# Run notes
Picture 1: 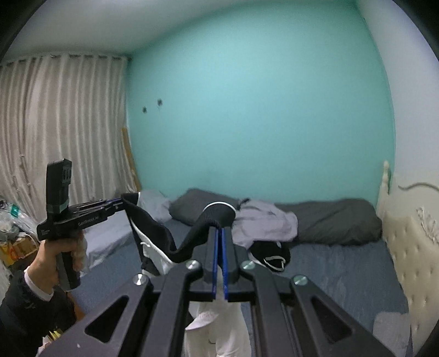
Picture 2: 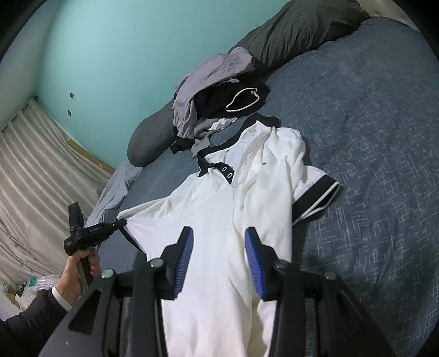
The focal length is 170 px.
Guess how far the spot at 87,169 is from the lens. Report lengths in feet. ~5.4 feet
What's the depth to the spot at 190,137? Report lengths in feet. ~2.1 feet
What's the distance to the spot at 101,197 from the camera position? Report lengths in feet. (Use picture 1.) ~5.6 feet
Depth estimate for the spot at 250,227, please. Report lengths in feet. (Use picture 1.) ~3.5 feet
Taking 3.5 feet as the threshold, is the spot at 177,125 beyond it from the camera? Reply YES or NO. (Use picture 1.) YES
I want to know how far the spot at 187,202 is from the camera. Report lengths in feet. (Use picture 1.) ~4.9 feet
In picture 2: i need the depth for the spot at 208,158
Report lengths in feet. ~1.5 feet
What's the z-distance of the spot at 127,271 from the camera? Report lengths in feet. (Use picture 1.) ~3.0 feet
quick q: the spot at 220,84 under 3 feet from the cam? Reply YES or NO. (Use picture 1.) NO
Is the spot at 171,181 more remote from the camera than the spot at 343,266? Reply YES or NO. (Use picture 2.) YES
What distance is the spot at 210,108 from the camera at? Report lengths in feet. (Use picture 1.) ~4.7 feet
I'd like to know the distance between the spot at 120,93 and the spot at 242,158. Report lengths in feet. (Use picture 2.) ~4.6 feet
